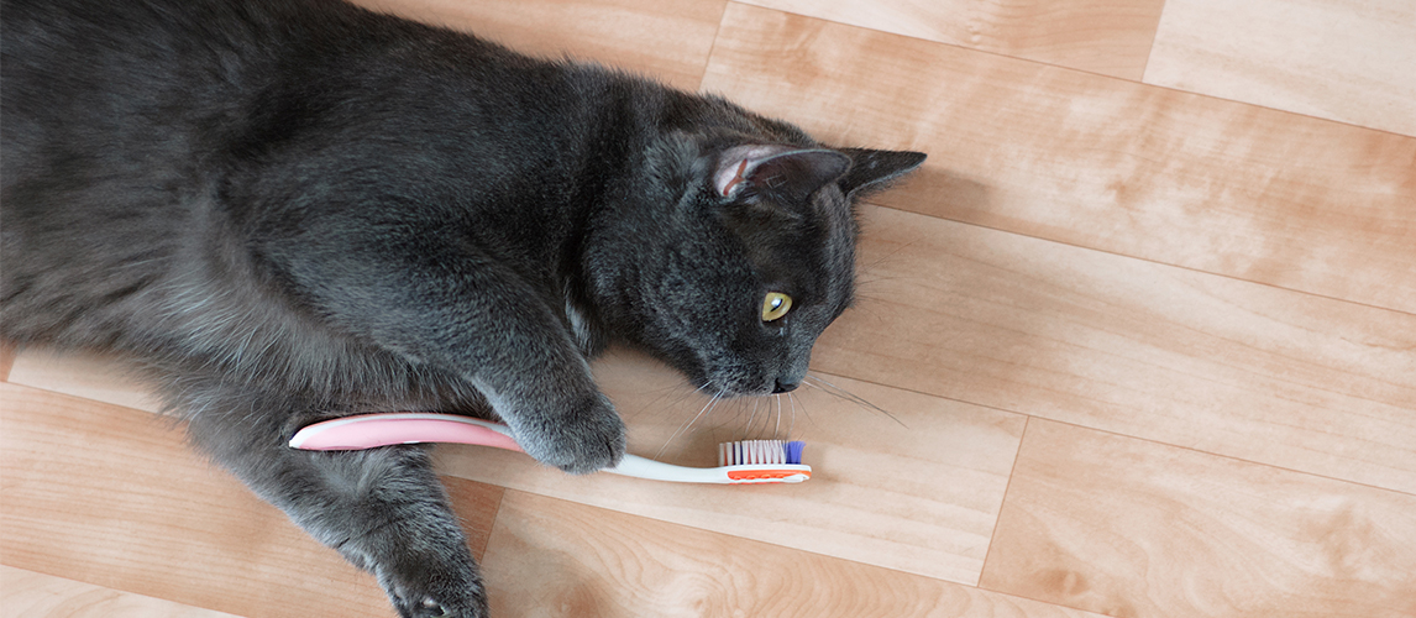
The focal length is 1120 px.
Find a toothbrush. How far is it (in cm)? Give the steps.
Location: (498, 434)
Edges: (294, 434), (808, 469)
Span in pixels = sqrt((808 - 294)^2 + (469 - 434)^2) = 515 px
Real span: about 18.8 cm
Depth = focal length * real span / span in pixels = 1120 * 18.8 / 515 = 40.9 cm
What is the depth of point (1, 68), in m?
0.36
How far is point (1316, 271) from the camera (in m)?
0.45
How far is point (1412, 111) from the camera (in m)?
0.46
